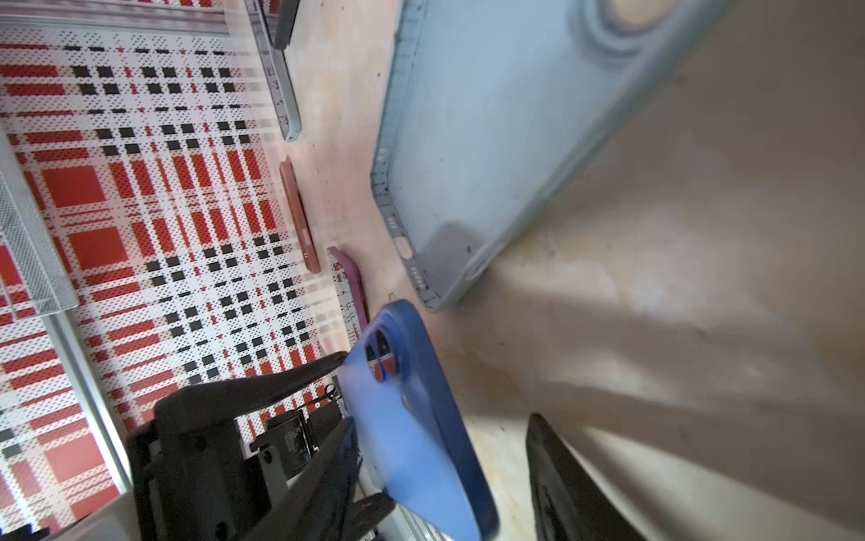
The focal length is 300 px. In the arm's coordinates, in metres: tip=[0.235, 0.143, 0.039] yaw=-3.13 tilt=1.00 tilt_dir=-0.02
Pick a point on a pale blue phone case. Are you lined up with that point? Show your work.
Pale blue phone case: pixel (506, 140)
Going straight down, the gripper lands at: (434, 437)
Error right in the picture ≈ -0.006 m (as if seen from straight overhead; perspective puts the point's pixel right of the landing spot)
Error up in the picture ≈ 0.079 m
Picture right, in the arm's axes = (cos(yaw), sin(yaw)) = (cos(-3.13), sin(-3.13)) = (-1.000, -0.012)
Picture up, in the arm's axes = (-sin(yaw), cos(yaw)) = (0.012, -1.000)
Move = error right × picture right + error up × picture up = -0.006 × (-1.000, -0.012) + 0.079 × (0.012, -1.000) = (0.007, -0.079) m
Target = tip + move = (0.235, 0.143) + (0.007, -0.079) = (0.242, 0.064) m
Distance to move = √(0.007² + (-0.079)²) = 0.079 m
Lined up (within 0.02 m)? 0.079 ≥ 0.02, so no
